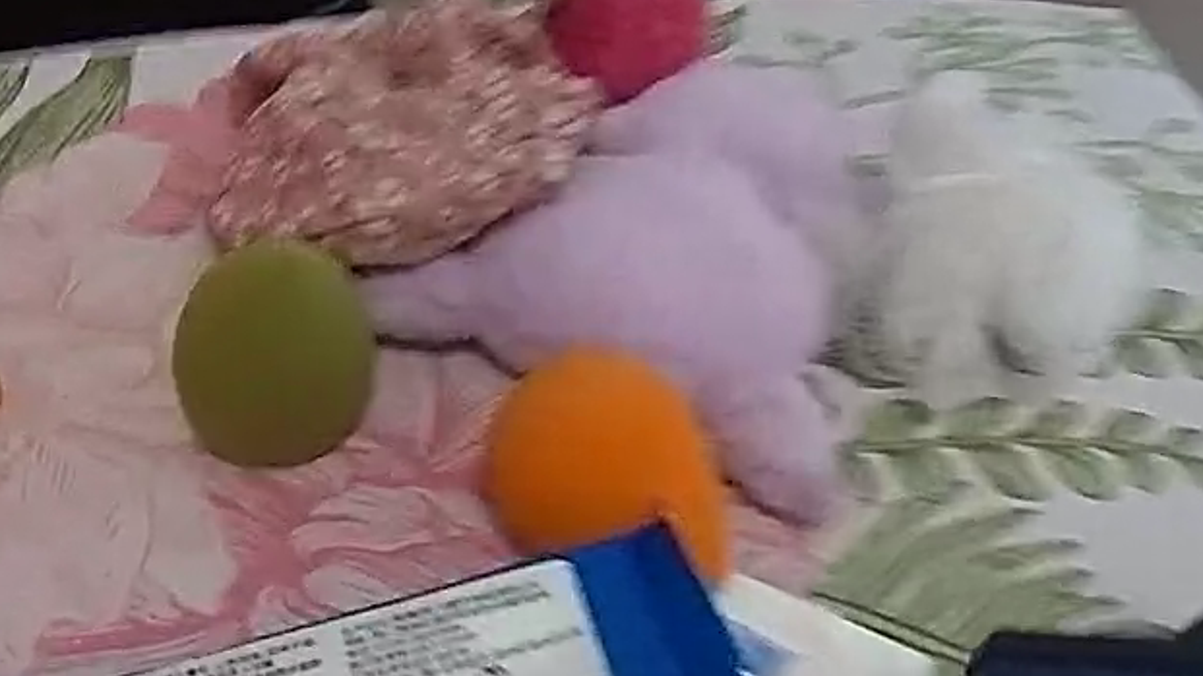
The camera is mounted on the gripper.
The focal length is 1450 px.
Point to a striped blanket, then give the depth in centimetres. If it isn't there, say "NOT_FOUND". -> NOT_FOUND
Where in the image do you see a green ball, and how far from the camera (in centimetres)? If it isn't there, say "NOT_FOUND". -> (277, 357), 27.2 cm
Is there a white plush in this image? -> Yes
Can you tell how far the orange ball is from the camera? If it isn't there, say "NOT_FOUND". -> Approximately 25.9 cm
